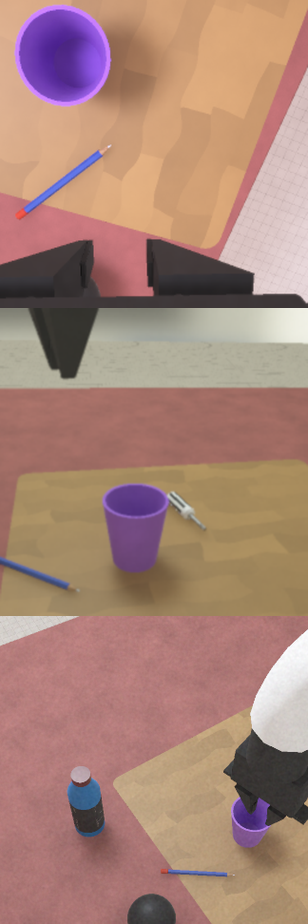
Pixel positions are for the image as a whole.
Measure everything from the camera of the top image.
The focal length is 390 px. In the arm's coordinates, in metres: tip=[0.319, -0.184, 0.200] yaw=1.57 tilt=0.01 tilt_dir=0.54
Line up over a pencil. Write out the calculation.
Pencil: at (62, 182)
Spot straight below the gripper: (129, 155)
Offset right in the picture ≈ -0.067 m
Offset up in the picture ≈ -0.025 m
Picture right, in the arm's axes = (cos(yaw), sin(yaw)) = (cos(1.57), sin(1.57)) = (0.001, 1.000)
Picture up, in the arm's axes = (-sin(yaw), cos(yaw)) = (-1.000, 0.001)
Move = offset right × picture right + offset up × picture up = -0.067 × (0.001, 1.000) + (-0.025) × (-1.000, 0.001) = (0.025, -0.067) m
Target = tip + move = (0.319, -0.184) + (0.025, -0.067) = (0.344, -0.251) m
Distance to move = √(0.025² + (-0.067)²) = 0.072 m
Lined up to begin with (within 0.02 m)? 0.072 ≥ 0.02, so no
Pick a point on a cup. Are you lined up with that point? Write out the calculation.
Cup: at (63, 55)
Spot straight below the gripper: (129, 155)
Offset right in the picture ≈ -0.058 m
Offset up in the picture ≈ 0.094 m
Picture right, in the arm's axes = (cos(yaw), sin(yaw)) = (cos(1.57), sin(1.57)) = (0.001, 1.000)
Picture up, in the arm's axes = (-sin(yaw), cos(yaw)) = (-1.000, 0.001)
Move = offset right × picture right + offset up × picture up = -0.058 × (0.001, 1.000) + 0.094 × (-1.000, 0.001) = (-0.094, -0.058) m
Target = tip + move = (0.319, -0.184) + (-0.094, -0.058) = (0.225, -0.242) m
Distance to move = √((-0.094)² + (-0.058)²) = 0.110 m
Lined up (within 0.02 m)? 0.110 ≥ 0.02, so no
